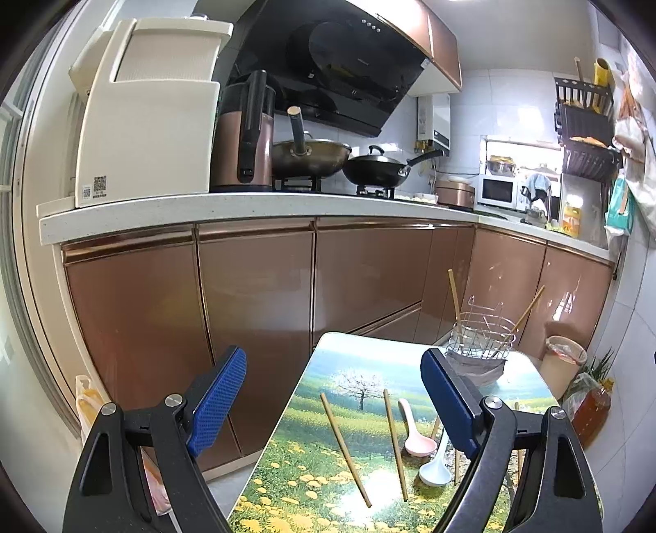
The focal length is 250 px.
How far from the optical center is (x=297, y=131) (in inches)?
21.37

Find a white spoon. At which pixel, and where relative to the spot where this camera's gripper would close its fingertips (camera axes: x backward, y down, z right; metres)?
(437, 463), offset (-0.147, 0.239, 0.156)

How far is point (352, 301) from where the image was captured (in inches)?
27.62

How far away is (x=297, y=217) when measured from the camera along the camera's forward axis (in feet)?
1.667

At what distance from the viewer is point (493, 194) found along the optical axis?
1.557 meters

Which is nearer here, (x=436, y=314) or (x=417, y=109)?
(x=436, y=314)

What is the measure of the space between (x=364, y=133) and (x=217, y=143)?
39.71 inches

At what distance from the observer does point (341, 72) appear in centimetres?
80.3

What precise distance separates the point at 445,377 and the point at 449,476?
0.308 metres

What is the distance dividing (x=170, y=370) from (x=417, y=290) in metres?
0.859

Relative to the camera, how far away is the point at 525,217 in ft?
4.573

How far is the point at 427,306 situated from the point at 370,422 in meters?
0.783

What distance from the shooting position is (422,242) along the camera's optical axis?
0.876 metres

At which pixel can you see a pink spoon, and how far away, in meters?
[420,447], 0.302 meters

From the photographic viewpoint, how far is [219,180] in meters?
0.447

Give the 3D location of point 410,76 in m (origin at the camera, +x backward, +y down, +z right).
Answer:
(-0.921, -1.016, 0.392)

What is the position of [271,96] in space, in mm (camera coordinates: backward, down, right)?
(-450, -411, -137)

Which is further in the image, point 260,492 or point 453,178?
point 453,178

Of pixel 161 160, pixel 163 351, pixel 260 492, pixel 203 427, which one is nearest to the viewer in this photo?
pixel 203 427
